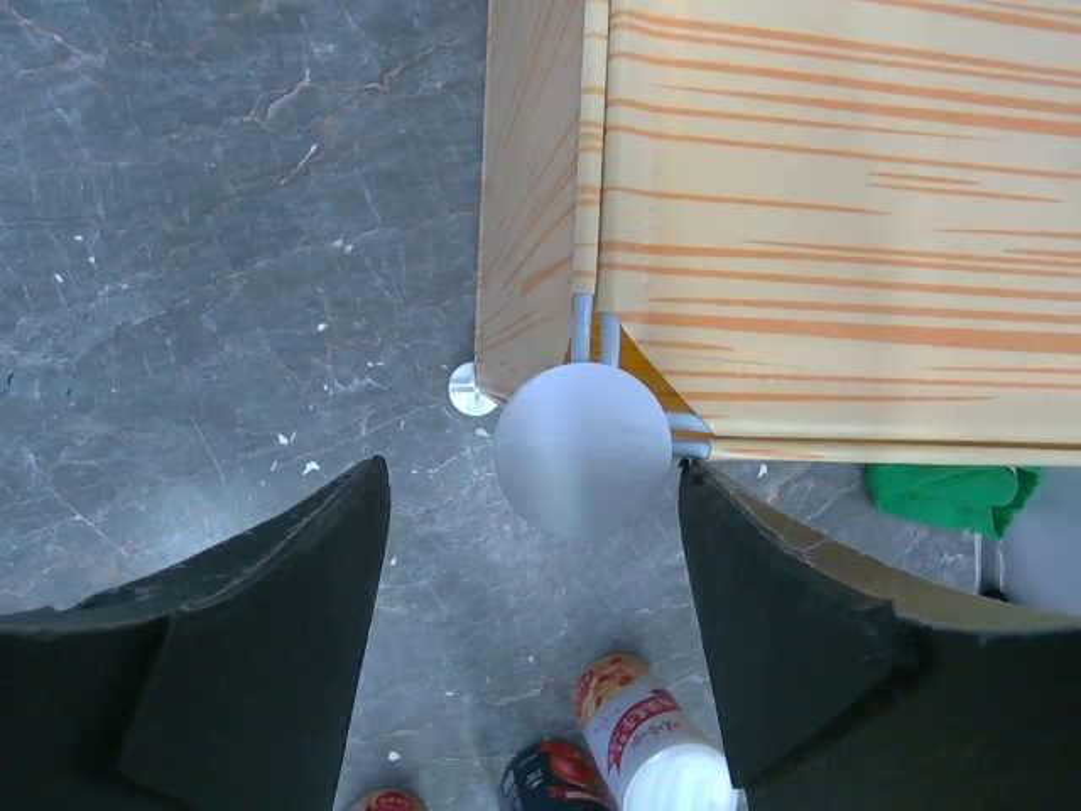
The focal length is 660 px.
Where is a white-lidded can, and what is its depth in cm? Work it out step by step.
Pixel: (659, 761)
Endpoints: (599, 770), (691, 722)
Apparent size = √((691 − 599)² + (770 − 722)²) = 104 px
Physical size ≈ 6.0 cm
Depth = focal length × physical size ÷ apparent size = 660 × 6.0 ÷ 104 = 38.1 cm
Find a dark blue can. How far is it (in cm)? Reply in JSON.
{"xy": [553, 776], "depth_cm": 42.1}
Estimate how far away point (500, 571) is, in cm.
45.0
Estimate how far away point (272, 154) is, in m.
0.408
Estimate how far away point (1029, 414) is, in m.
0.157
